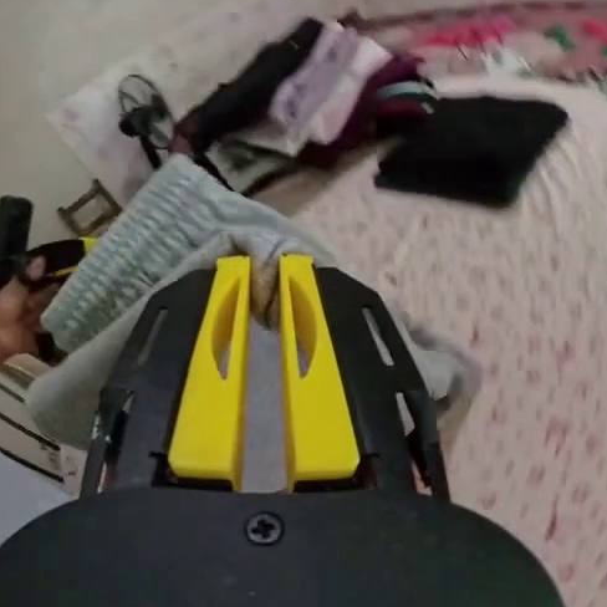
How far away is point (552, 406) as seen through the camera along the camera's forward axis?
304 millimetres

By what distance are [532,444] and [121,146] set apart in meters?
2.44

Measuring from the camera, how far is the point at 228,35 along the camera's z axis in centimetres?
196.8

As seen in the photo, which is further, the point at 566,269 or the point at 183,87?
the point at 183,87

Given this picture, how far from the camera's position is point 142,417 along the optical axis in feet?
0.22

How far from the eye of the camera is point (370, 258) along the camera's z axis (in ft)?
1.78

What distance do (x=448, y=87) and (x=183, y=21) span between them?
2.03 metres

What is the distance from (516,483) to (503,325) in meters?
0.18

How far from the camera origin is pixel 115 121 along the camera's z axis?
71.53 inches

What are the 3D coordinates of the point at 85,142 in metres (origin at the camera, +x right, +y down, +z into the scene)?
(-1.383, -1.005, 1.767)

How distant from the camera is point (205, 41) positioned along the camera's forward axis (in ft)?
6.25

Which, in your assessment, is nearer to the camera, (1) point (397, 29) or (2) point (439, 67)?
(2) point (439, 67)

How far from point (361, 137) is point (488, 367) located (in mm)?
599

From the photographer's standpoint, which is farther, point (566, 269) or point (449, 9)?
point (449, 9)

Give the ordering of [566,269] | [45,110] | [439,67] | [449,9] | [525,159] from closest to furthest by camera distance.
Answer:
[566,269] < [525,159] < [439,67] < [45,110] < [449,9]

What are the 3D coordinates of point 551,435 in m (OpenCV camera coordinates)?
(0.247, 0.136, 0.288)

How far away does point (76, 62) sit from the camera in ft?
4.98

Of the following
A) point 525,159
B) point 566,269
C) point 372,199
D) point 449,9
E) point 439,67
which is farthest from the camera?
point 449,9

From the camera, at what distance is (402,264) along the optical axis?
510 millimetres

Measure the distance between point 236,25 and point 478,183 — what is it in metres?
2.44

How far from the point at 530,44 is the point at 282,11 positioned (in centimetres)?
195.3

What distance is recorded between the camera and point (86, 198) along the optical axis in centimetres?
188.8

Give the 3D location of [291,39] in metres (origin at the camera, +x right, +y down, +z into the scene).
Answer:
(-0.012, -0.600, 0.651)
